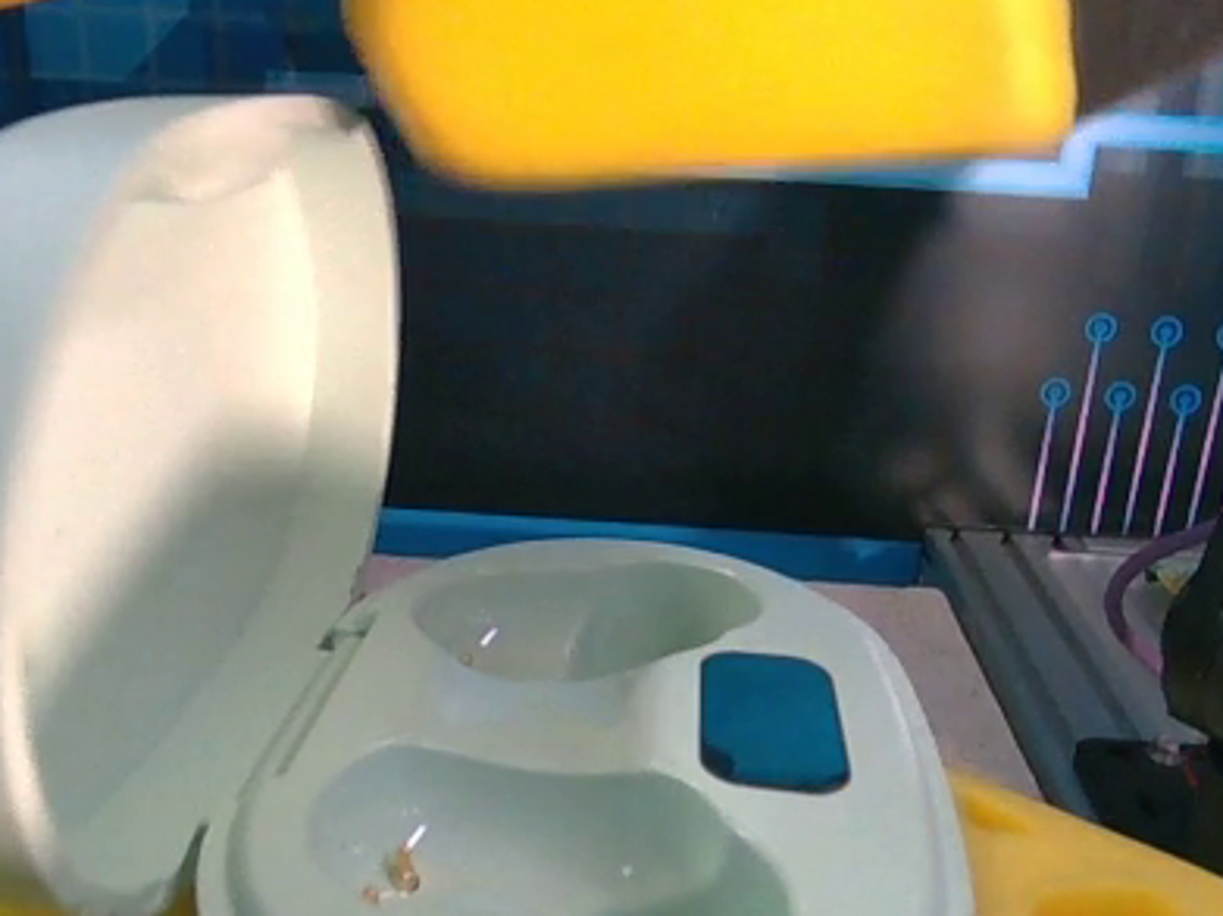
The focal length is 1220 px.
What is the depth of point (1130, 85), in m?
0.073
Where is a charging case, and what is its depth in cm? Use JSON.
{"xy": [564, 836], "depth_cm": 6.2}
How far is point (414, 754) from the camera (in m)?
0.065
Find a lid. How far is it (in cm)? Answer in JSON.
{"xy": [114, 420], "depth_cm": 6.4}
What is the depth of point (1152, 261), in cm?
65.4
